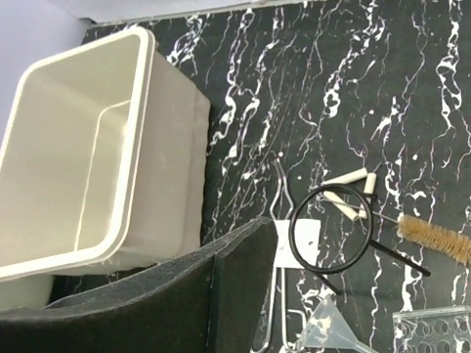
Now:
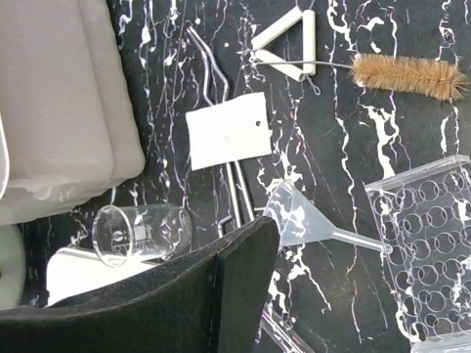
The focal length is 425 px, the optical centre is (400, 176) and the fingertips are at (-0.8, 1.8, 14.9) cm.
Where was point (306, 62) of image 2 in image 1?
[362, 208]
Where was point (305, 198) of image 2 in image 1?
[336, 310]
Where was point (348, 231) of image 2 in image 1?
[365, 345]
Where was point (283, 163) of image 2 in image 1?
[322, 279]
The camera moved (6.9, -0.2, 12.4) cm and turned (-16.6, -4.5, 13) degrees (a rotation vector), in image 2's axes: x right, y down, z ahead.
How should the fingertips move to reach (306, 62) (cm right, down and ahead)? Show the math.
In image 1: (362, 208)
Lens distortion: small
Without the rotation = (362, 208) rotated by (16.6, 4.5, -13) degrees = (389, 89)
Parallax in x = 389 - 306 = 83 px
Pixels from centre = 389 - 400 = -11 px
Depth = (focal length * move right - pixels from centre * move ahead) / parallax = (425 * 6.9 - (-11) * 12.4) / 83 = (2932.5 - (-136.4)) / 83 = 3068.9 / 83 = 37.0 cm
Right of the camera = (x - centre x) * depth / focal length = (306 - 400) * 37.0 / 425 = -8.2 cm
Down from the camera = (y - centre y) * depth / focal length = (62 - 176) * 37.0 / 425 = -9.9 cm
Offset = (right, down, depth) - fingertips = (-8.2, -9.9, 37.0) - (-0.8, 1.8, 14.9) = (-7.4, -11.7, 22.1) cm
Between the fingers? no
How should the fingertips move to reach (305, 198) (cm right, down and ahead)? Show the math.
In image 1: (336, 310)
Lens distortion: small
Without the rotation = (336, 310) rotated by (16.6, 4.5, -13) degrees = (388, 190)
Parallax in x = 388 - 305 = 83 px
Pixels from centre = 388 - 400 = -12 px
Depth = (focal length * move right - pixels from centre * move ahead) / parallax = (425 * 6.9 - (-12) * 12.4) / 83 = (2932.5 - (-148.8)) / 83 = 3081.3 / 83 = 37.1 cm
Right of the camera = (x - centre x) * depth / focal length = (305 - 400) * 37.1 / 425 = -8.3 cm
Down from the camera = (y - centre y) * depth / focal length = (198 - 176) * 37.1 / 425 = 1.9 cm
Offset = (right, down, depth) - fingertips = (-8.3, 1.9, 37.1) - (-0.8, 1.8, 14.9) = (-7.5, 0.1, 22.2) cm
Between the fingers? no
